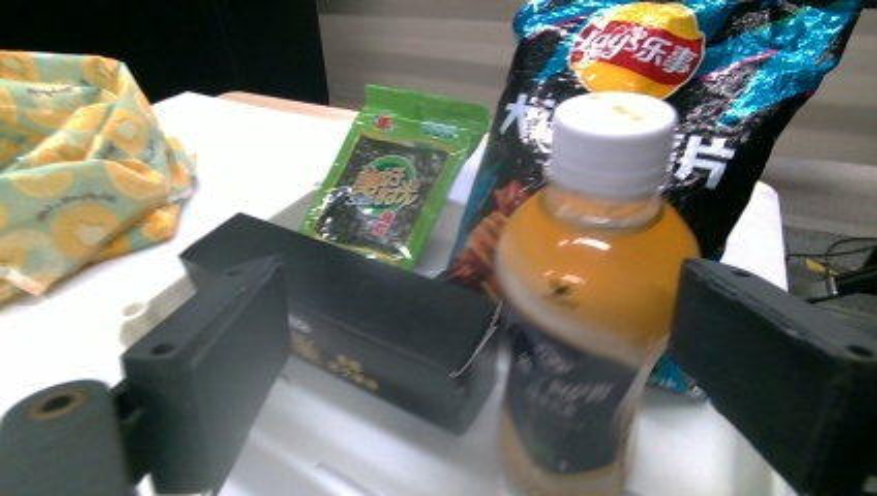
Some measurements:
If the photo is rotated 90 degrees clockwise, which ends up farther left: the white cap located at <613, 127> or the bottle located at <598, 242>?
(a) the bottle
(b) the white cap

a

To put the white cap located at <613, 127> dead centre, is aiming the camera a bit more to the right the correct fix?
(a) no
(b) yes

b

